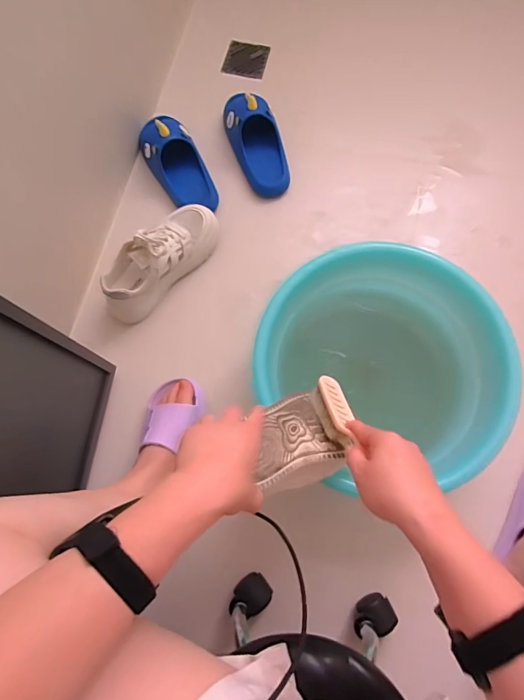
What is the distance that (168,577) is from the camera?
63.4cm

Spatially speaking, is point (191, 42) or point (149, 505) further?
point (191, 42)

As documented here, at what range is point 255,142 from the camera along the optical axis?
0.831 metres

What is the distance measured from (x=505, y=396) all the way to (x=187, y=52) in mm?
986

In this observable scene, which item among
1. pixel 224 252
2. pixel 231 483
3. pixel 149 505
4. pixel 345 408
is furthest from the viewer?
pixel 224 252

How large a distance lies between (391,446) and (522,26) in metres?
1.466

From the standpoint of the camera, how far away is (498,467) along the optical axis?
779 millimetres

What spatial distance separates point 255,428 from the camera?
443 millimetres

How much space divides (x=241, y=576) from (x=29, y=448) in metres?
0.377

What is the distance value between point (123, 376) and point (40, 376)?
0.518ft

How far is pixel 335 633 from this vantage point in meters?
0.635

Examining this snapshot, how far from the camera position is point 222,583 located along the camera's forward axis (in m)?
0.647

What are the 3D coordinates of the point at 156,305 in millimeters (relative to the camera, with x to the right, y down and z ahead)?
(-200, -84, 787)

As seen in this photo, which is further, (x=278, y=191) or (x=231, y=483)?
(x=278, y=191)

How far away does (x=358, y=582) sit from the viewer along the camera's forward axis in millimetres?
651

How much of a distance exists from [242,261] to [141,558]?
611mm

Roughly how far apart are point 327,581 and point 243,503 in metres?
0.382

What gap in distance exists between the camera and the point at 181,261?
2.463ft

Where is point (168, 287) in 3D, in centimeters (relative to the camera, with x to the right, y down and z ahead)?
(-17.5, -11.6, 77.7)

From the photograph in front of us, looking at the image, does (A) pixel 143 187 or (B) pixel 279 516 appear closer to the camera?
(B) pixel 279 516

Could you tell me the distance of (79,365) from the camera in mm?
660

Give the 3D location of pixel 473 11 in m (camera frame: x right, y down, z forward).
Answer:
(0.617, -0.987, 1.213)

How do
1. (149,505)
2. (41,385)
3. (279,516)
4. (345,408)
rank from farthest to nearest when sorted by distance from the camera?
(279,516)
(41,385)
(345,408)
(149,505)
